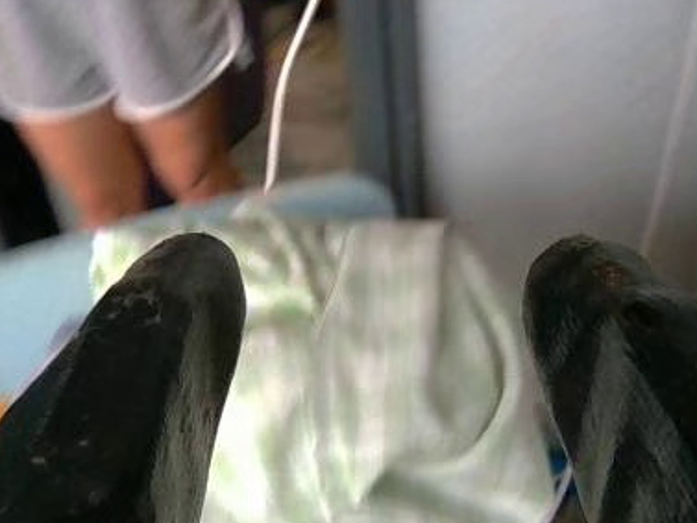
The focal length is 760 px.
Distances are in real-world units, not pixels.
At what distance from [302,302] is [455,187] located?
0.596 m

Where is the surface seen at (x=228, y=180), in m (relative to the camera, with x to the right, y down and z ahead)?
(-0.173, -0.117, 1.076)

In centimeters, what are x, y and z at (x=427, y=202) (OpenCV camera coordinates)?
(9.6, -7.1, 91.1)

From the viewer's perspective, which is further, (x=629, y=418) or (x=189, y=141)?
(x=189, y=141)

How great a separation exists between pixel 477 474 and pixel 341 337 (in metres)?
0.076

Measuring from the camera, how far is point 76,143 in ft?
3.103

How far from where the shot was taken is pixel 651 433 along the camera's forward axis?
0.232 ft

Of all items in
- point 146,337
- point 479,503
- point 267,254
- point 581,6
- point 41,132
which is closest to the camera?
point 146,337

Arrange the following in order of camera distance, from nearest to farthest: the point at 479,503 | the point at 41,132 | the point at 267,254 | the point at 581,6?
the point at 479,503, the point at 267,254, the point at 581,6, the point at 41,132

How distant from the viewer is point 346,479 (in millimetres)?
287

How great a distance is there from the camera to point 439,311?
1.043 feet

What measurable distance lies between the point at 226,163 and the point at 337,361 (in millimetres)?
796

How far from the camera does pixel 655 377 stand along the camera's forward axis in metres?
0.071

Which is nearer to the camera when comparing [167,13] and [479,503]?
[479,503]

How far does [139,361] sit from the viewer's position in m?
0.068

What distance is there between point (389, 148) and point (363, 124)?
0.130 ft

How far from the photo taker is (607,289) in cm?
8.4

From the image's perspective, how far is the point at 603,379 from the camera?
8.1cm

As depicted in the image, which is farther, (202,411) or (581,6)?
(581,6)

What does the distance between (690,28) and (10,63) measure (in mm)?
749

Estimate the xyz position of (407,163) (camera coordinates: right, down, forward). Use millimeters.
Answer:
(67, -111, 852)

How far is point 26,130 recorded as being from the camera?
933mm

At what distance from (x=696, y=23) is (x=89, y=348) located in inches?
30.44
